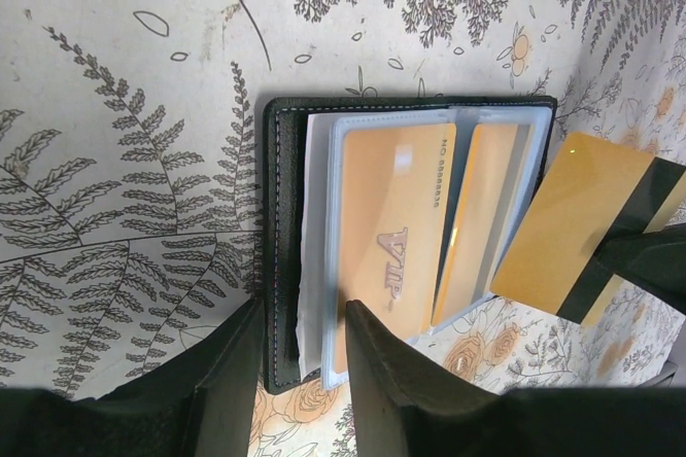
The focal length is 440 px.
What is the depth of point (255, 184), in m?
0.135
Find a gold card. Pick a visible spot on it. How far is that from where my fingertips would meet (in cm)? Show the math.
Where the fingertips would meet: pixel (304, 307), depth ≈ 14.9 cm
Gold card: pixel (613, 190), depth ≈ 19.3 cm
Forward = object depth - fingertip depth = 19.3 - 14.9 = 4.4 cm
Right of the fingertips ≈ 13.5 cm
Down from the fingertips ≈ -4.5 cm
Distance = √(forward² + right² + down²) = √(4.4² + 13.5² + (-4.5)²) = 14.9 cm
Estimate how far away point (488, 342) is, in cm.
26.0
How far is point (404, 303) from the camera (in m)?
0.172
